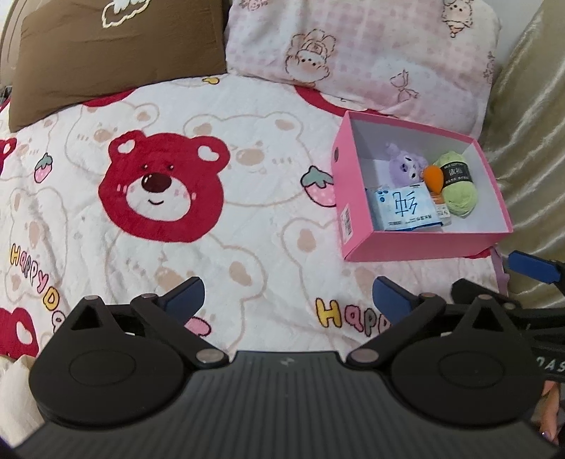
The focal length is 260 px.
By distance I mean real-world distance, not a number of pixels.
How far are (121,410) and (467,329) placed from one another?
94 millimetres

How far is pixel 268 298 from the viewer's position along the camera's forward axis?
0.34 m

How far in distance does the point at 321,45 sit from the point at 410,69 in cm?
19.7

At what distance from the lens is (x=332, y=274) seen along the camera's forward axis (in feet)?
1.19

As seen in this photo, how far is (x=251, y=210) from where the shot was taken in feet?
1.31

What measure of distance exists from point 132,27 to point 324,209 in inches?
21.48

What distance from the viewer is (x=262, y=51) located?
0.47m

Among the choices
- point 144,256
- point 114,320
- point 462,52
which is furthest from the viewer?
point 462,52

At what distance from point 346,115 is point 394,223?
175 mm

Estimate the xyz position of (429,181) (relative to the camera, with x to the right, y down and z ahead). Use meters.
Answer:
(0.255, -0.065, 0.416)

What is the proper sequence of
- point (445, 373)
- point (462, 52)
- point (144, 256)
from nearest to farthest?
point (445, 373), point (144, 256), point (462, 52)

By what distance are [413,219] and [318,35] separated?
40.4 cm

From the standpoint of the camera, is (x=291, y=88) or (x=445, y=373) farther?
(x=291, y=88)

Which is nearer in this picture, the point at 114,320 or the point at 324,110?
the point at 114,320

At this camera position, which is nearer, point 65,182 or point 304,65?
point 65,182

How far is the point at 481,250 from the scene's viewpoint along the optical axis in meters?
0.38

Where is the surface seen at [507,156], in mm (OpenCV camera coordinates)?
(759, -208, 644)

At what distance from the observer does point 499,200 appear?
34.6 centimetres

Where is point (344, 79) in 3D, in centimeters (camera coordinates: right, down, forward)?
(12.5, -29.6, 50.1)

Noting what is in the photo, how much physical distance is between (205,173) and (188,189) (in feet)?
0.13

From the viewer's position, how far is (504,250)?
0.59 m

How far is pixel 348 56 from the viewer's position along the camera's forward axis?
1.526ft

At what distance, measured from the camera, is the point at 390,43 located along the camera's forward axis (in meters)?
0.43
